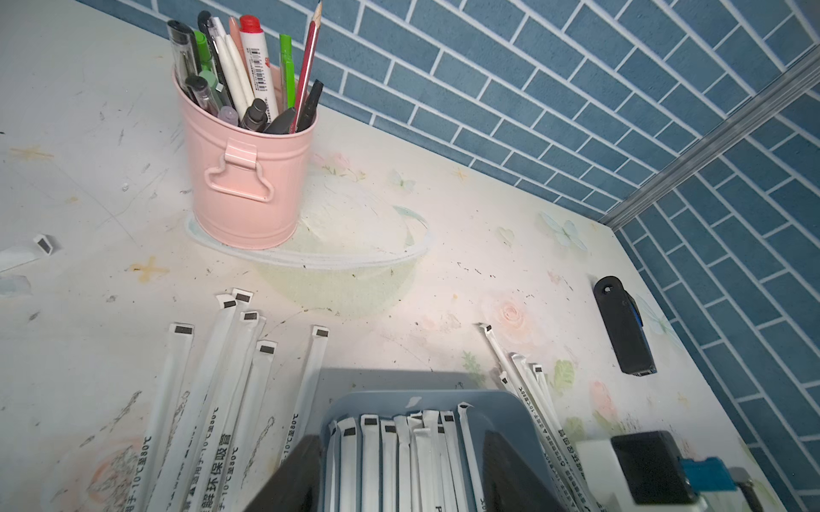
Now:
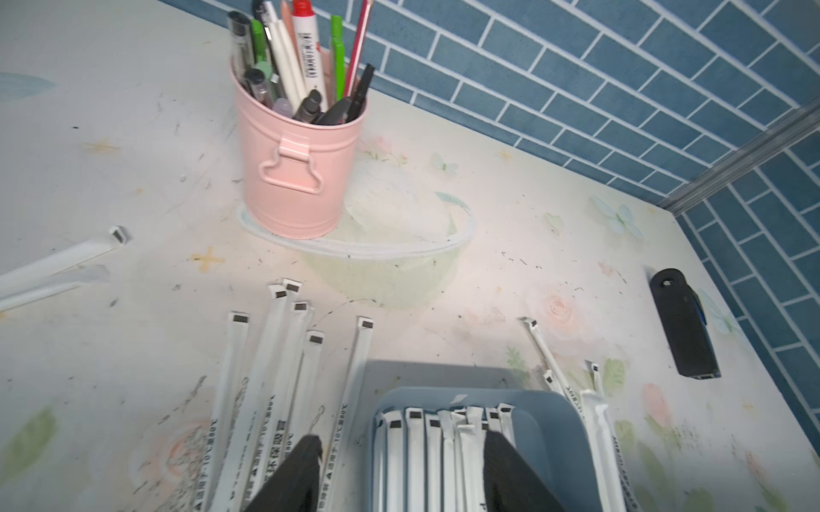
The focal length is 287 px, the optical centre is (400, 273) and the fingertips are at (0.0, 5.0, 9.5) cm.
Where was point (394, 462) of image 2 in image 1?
[347, 469]
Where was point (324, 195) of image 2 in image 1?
[275, 204]
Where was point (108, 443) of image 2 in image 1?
[17, 471]
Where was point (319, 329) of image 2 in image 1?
[270, 338]
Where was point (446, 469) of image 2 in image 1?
[401, 474]
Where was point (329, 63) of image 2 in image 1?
[279, 78]
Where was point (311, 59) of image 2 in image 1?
[260, 73]
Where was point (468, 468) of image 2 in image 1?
[423, 471]
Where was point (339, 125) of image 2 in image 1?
[288, 135]
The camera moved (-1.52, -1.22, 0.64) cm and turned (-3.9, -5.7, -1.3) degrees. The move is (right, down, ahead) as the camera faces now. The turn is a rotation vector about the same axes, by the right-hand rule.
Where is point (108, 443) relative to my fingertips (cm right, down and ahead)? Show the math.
Match in image 1: (17, 471)
Lens distortion: small
Without the rotation = (17, 471) rotated by (3.9, 5.7, 1.3) degrees = (96, 417)
Disparity in y = 417 - 443 = -26 px
Pixels from centre = 417 - 273 = 144 px
Depth = (focal length * move down - pixels from centre * move ahead) / disparity = (287 * (-1.22) - 144 * 0.64) / (-26) = (-350.14 - 92.16) / (-26) = -442.3 / (-26) = 17.0 cm
Right of the camera: about -17.4 cm
Down from the camera: about 9.4 cm
From the fingertips = (right, down, depth) - fingertips = (-17.4, 9.4, 17.0) - (0.0, 5.0, 9.5) = (-17.4, 4.4, 7.5) cm
Between the fingers? no
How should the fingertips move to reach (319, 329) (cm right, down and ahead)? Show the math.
Match in image 1: (270, 338)
Lens distortion: small
Without the rotation = (270, 338) rotated by (3.9, 5.7, 1.3) degrees = (303, 313)
Disparity in x = 303 - 319 = -16 px
Pixels from centre = 303 - 400 = -97 px
Depth = (focal length * move right - pixels from centre * move ahead) / disparity = (287 * (-1.52) - (-97) * 0.64) / (-16) = (-436.24 - (-62.08)) / (-16) = -374.16 / (-16) = 23.4 cm
Right of the camera: about -6.6 cm
Down from the camera: about 4.2 cm
From the fingertips = (right, down, depth) - fingertips = (-6.6, 4.2, 23.4) - (0.0, 5.0, 9.5) = (-6.6, -0.8, 13.9) cm
Between the fingers? no
